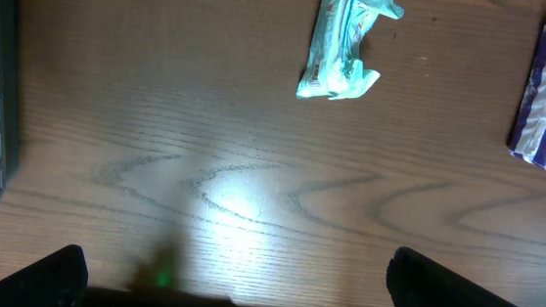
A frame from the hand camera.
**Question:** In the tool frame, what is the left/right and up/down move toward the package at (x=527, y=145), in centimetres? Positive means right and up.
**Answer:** [29.5, -6.1]

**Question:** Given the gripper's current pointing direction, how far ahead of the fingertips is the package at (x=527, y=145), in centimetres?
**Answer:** 21.8

